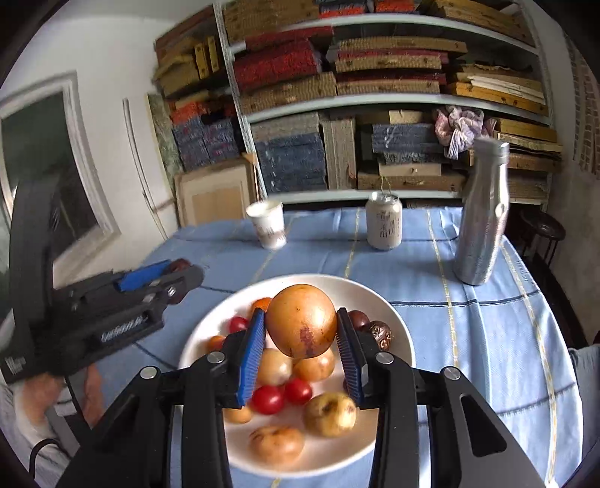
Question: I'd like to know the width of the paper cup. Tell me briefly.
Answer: Approximately 5.7 centimeters.

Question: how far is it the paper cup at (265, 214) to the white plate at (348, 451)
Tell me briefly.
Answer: Approximately 38.6 centimeters.

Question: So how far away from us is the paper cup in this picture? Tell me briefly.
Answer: Looks like 42.3 centimeters.

